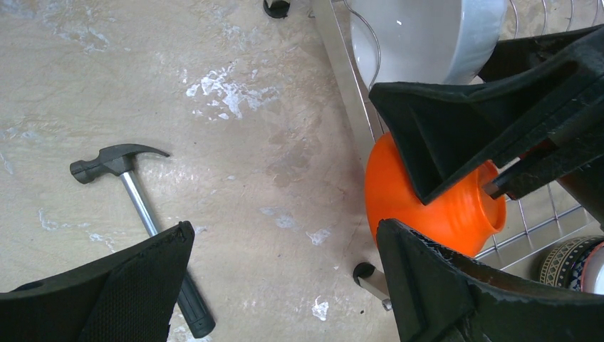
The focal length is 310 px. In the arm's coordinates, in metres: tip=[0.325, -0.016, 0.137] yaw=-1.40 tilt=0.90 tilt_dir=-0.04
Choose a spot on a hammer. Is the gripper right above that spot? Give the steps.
Hammer: at (114, 162)
Where the gripper would land: (260, 208)
Offset right in the image: about -0.110 m
Offset up in the image: about 0.037 m
Image right, in the arm's axes = (cos(yaw), sin(yaw)) = (cos(-1.40), sin(-1.40)) = (0.170, -0.985)
Image up, in the arm's axes = (-sin(yaw), cos(yaw)) = (0.985, 0.170)
Move = offset right * image right + offset up * image up = -0.110 * (0.170, -0.985) + 0.037 * (0.985, 0.170) = (0.018, 0.115) m
Target = tip + move = (0.325, -0.016) + (0.018, 0.115) = (0.343, 0.099) m
Distance to move = sqrt(0.018^2 + 0.115^2) = 0.116 m
Lined up (within 0.02 m)? 0.116 >= 0.02, so no
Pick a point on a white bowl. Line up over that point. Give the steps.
White bowl: at (431, 21)
Where the gripper would land: (260, 208)
Offset right in the image: about 0.084 m
Offset up in the image: about 0.115 m
Image right, in the arm's axes = (cos(yaw), sin(yaw)) = (cos(-1.40), sin(-1.40)) = (0.170, -0.985)
Image up, in the arm's axes = (-sin(yaw), cos(yaw)) = (0.985, 0.170)
Move = offset right * image right + offset up * image up = 0.084 * (0.170, -0.985) + 0.115 * (0.985, 0.170) = (0.128, -0.063) m
Target = tip + move = (0.325, -0.016) + (0.128, -0.063) = (0.453, -0.079) m
Distance to move = sqrt(0.128^2 + (-0.063)^2) = 0.143 m
Lined up already (within 0.02 m)? 0.143 >= 0.02, so no
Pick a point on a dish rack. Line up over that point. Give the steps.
Dish rack: at (548, 219)
Where the gripper would land: (260, 208)
Offset right in the image: about 0.338 m
Offset up in the image: about -0.018 m
Image right, in the arm's axes = (cos(yaw), sin(yaw)) = (cos(-1.40), sin(-1.40)) = (0.170, -0.985)
Image up, in the arm's axes = (-sin(yaw), cos(yaw)) = (0.985, 0.170)
Move = offset right * image right + offset up * image up = 0.338 * (0.170, -0.985) + (-0.018) * (0.985, 0.170) = (0.040, -0.336) m
Target = tip + move = (0.325, -0.016) + (0.040, -0.336) = (0.365, -0.352) m
Distance to move = sqrt(0.040^2 + (-0.336)^2) = 0.338 m
Lined up already (within 0.02 m)? 0.338 >= 0.02, so no
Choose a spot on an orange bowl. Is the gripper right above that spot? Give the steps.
Orange bowl: at (462, 217)
Where the gripper would land: (260, 208)
Offset right in the image: about 0.098 m
Offset up in the image: about 0.002 m
Image right, in the arm's axes = (cos(yaw), sin(yaw)) = (cos(-1.40), sin(-1.40)) = (0.170, -0.985)
Image up, in the arm's axes = (-sin(yaw), cos(yaw)) = (0.985, 0.170)
Move = offset right * image right + offset up * image up = 0.098 * (0.170, -0.985) + 0.002 * (0.985, 0.170) = (0.019, -0.096) m
Target = tip + move = (0.325, -0.016) + (0.019, -0.096) = (0.344, -0.112) m
Distance to move = sqrt(0.019^2 + (-0.096)^2) = 0.098 m
Lined up (within 0.02 m)? 0.098 >= 0.02, so no
